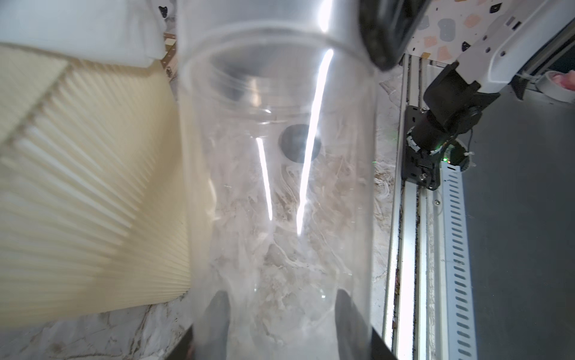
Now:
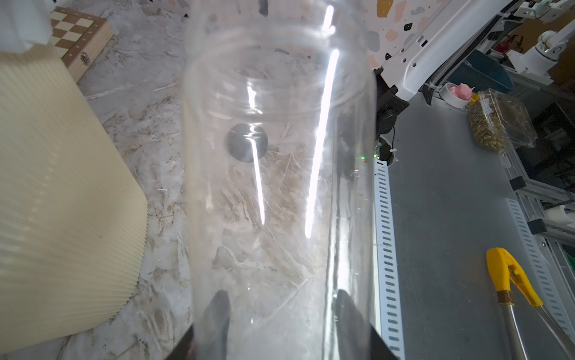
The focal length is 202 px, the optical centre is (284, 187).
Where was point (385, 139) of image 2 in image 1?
[459, 141]
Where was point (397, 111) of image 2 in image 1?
[481, 108]
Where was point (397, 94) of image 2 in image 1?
[480, 91]
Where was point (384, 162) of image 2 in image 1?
[457, 167]
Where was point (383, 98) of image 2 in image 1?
[461, 96]
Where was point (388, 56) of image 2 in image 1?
[466, 45]
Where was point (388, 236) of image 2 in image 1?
[461, 253]
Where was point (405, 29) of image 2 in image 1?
[491, 11]
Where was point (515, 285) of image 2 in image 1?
out of view
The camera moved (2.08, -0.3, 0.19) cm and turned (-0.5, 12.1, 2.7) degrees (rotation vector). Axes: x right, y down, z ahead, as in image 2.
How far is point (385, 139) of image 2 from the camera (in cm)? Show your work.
Same point in image 1: (459, 141)
Lens distortion: small
Corrected for the turn = (459, 141) rotated by (0.5, -12.1, -2.7) degrees = (393, 139)
Shift in x = 393 - 385 = 8 px, too small to triangulate
Depth ≈ 52.1 cm
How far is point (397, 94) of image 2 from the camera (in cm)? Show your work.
Same point in image 1: (480, 91)
Lens distortion: small, but non-square pixels can throw off triangulation
Depth ≈ 35.2 cm
